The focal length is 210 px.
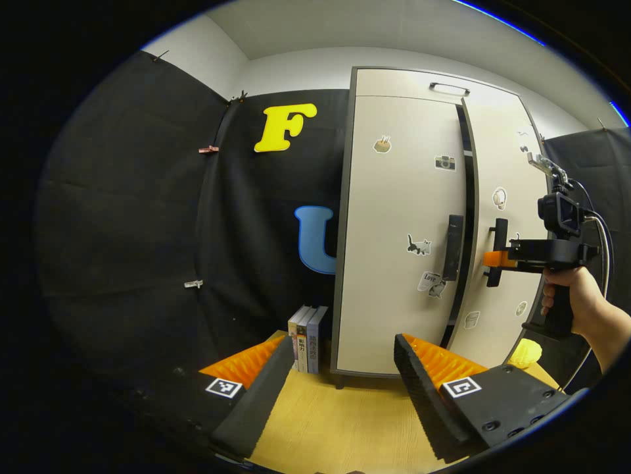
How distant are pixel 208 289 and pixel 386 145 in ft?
3.32

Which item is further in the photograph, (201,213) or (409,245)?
(201,213)

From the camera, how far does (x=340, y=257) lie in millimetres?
443

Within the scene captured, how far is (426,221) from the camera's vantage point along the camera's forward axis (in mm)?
386

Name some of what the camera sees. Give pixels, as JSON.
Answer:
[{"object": "worktop", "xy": [345, 421]}]

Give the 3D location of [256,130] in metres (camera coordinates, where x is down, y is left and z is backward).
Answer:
(-0.592, 0.309, -0.895)

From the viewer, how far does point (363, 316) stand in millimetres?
439

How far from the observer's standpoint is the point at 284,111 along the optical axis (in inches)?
34.32

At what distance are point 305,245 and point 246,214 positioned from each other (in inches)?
12.19

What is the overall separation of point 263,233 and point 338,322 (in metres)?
0.58

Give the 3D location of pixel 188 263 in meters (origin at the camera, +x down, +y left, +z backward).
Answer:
(0.131, 0.592, -0.845)

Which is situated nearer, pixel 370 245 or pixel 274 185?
pixel 370 245

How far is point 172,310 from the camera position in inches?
28.27

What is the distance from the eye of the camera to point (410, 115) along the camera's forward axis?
379 mm

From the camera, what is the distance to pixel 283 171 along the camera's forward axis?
88.1 cm

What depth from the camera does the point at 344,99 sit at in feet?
2.69

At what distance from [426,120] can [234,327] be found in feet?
4.13

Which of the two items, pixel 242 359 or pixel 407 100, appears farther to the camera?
pixel 407 100
